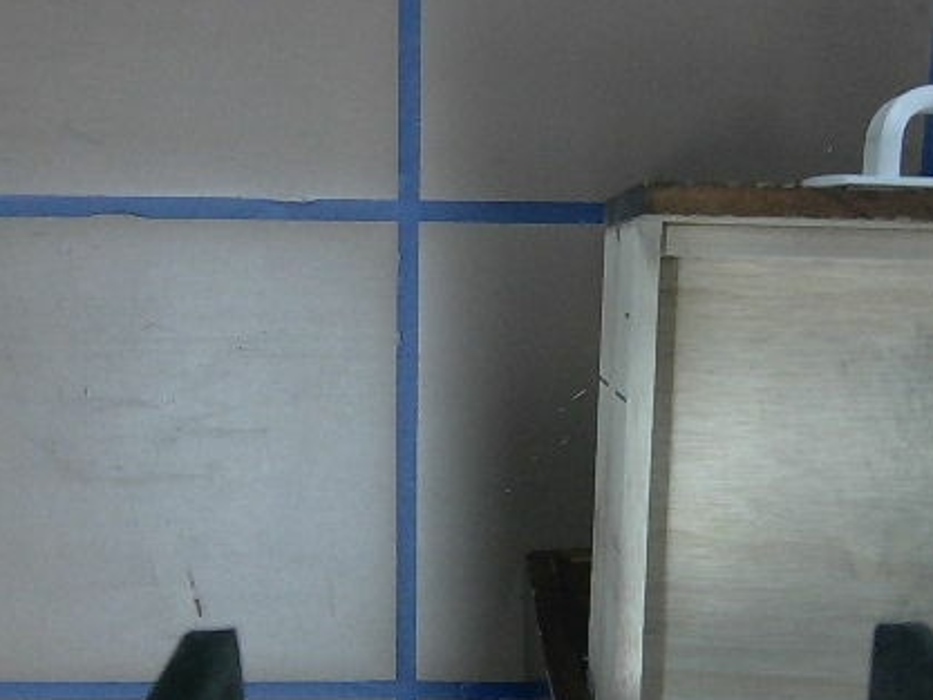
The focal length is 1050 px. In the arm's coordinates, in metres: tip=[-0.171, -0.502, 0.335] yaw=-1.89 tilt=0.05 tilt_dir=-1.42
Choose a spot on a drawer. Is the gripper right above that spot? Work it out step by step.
Drawer: at (887, 499)
Going straight down, the gripper lands at: (492, 332)
Error right in the picture ≈ 0.139 m
Error up in the picture ≈ -0.047 m
Picture right, in the arm's axes = (cos(yaw), sin(yaw)) = (cos(-1.89), sin(-1.89)) = (-0.314, -0.949)
Picture up, in the arm's axes = (-sin(yaw), cos(yaw)) = (0.949, -0.314)
Move = error right · picture right + error up · picture up = 0.139 · (-0.314, -0.949) + (-0.047) · (0.949, -0.314) = (-0.088, -0.117) m
Target = tip + move = (-0.171, -0.502) + (-0.088, -0.117) = (-0.259, -0.619) m
Length of the move = √((-0.088)² + (-0.117)²) = 0.146 m
Lined up (within 0.02 m)? 0.146 ≥ 0.02, so no
